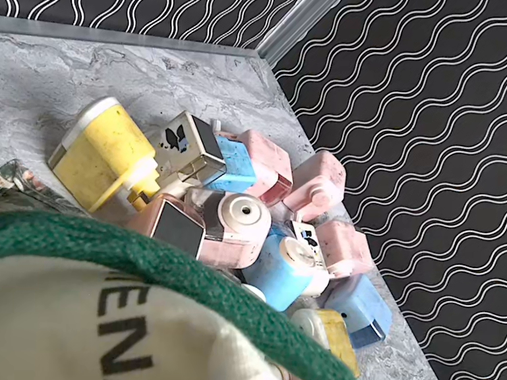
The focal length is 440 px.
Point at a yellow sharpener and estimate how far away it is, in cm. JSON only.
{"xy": [101, 162], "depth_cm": 37.3}
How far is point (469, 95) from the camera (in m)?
0.690
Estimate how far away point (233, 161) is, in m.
0.506
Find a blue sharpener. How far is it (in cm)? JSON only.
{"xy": [357, 300], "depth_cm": 59.1}
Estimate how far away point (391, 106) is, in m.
0.767
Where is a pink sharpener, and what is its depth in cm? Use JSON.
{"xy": [347, 259], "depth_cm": 61.8}
